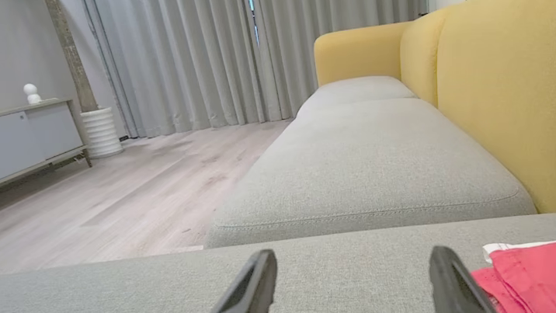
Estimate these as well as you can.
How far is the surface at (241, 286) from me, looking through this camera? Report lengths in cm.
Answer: 10.0 cm.
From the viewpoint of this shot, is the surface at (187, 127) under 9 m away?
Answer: Yes.
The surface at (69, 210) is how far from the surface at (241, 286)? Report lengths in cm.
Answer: 226.9 cm.
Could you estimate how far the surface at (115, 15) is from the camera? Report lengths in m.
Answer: 3.843 m.
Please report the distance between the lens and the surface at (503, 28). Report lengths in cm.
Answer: 75.9 cm.
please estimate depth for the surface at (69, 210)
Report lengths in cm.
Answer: 210.8 cm.
